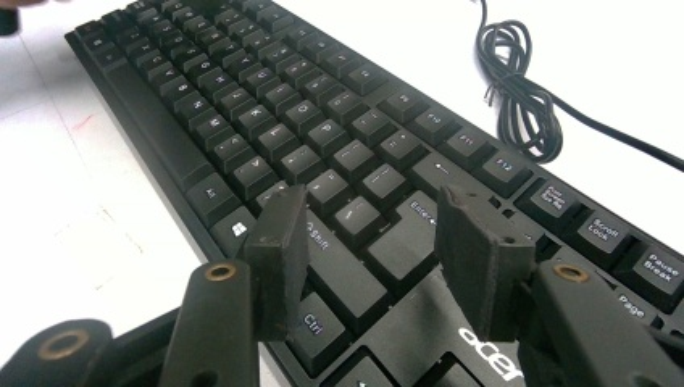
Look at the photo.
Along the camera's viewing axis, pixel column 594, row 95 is 7.8 in out.
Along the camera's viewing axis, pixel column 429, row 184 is 5.6 in out.
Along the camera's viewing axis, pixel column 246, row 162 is 6.2 in out.
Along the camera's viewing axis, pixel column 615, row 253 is 4.7 in out.
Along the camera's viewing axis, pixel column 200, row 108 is 7.1 in out.
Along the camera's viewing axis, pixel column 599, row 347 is 2.0 in out.
